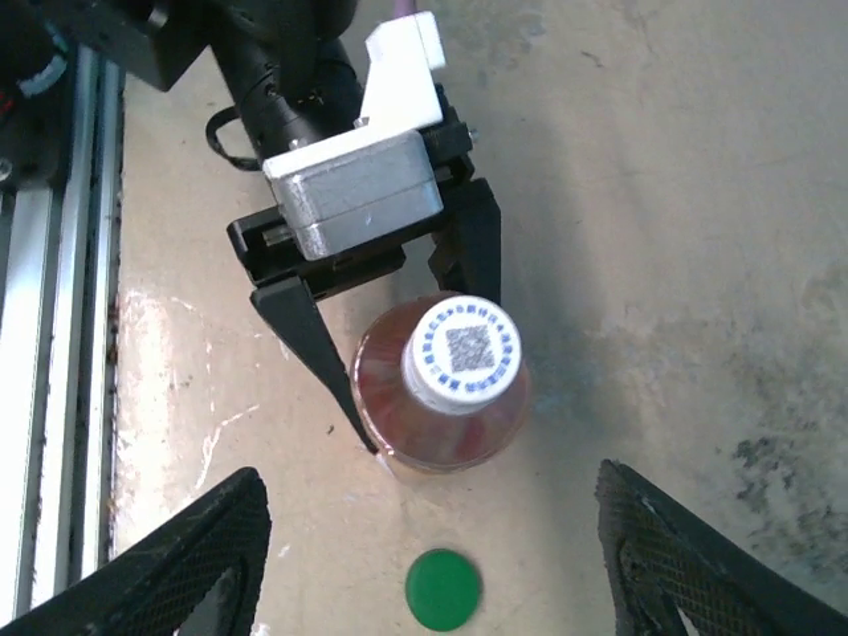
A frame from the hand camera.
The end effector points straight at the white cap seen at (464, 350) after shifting 0.008 meters right and 0.002 meters up.
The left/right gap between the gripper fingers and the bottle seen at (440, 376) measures 0.002 meters right.
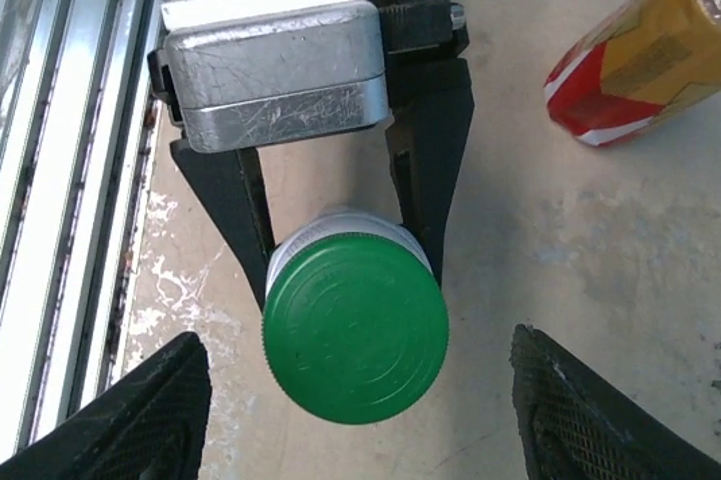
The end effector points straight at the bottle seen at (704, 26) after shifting 0.160 meters right and 0.023 meters up.
